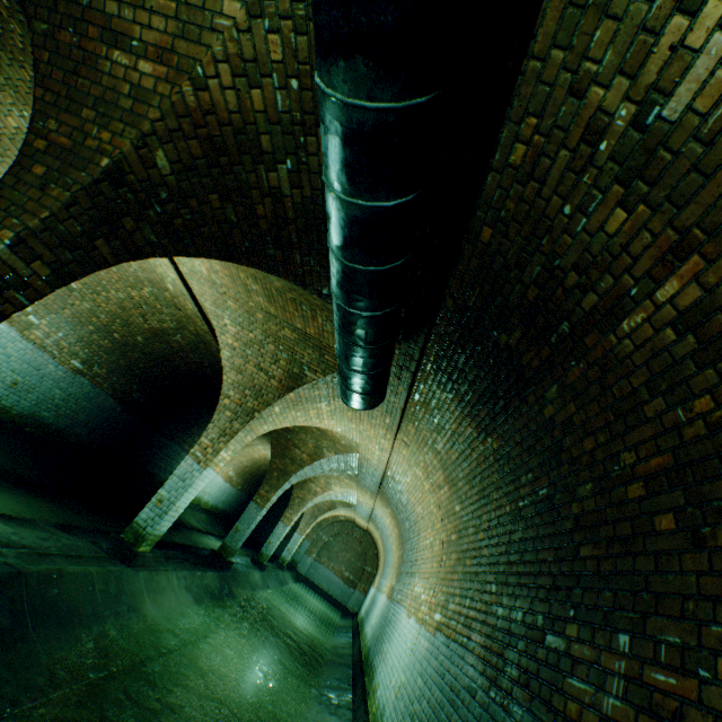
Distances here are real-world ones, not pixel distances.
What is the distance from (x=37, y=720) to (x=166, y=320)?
7848 mm

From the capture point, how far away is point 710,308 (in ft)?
5.34

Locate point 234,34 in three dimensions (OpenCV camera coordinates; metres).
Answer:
(-0.82, -2.11, 2.33)

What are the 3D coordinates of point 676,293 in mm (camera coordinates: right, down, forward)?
(1548, -330, 1772)

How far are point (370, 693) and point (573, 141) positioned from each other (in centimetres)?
906

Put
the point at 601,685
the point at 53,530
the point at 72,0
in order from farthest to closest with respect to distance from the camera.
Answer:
the point at 53,530 → the point at 72,0 → the point at 601,685

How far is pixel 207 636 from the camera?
6.77 metres

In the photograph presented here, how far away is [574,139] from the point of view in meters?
1.99

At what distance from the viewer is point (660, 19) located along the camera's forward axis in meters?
1.50

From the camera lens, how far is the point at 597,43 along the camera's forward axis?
1704mm

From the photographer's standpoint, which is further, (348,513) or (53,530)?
(348,513)

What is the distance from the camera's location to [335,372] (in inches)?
246

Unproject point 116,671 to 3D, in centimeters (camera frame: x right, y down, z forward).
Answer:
(-278, 354, 411)

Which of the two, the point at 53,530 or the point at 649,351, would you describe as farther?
the point at 53,530

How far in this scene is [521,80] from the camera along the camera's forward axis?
2023mm

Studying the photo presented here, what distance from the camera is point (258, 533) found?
24.4 metres

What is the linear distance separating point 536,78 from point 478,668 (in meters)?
4.41

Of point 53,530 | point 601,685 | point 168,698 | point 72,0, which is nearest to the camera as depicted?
point 601,685

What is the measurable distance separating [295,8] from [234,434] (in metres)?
6.30

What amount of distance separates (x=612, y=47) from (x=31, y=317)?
10.00 m

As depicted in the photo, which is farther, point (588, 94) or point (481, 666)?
point (481, 666)

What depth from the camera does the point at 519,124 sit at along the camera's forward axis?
217 centimetres

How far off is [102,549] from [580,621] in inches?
265
